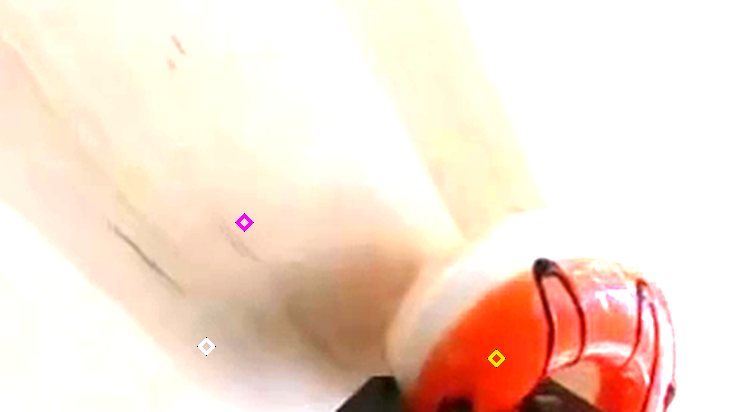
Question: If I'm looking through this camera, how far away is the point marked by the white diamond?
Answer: Maybe 10.6cm.

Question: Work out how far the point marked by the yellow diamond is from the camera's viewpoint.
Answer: Roughly 9.5cm.

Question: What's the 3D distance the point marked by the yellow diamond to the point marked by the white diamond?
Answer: It's about 4.0cm.

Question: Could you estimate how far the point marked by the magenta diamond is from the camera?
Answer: It's about 10.3cm away.

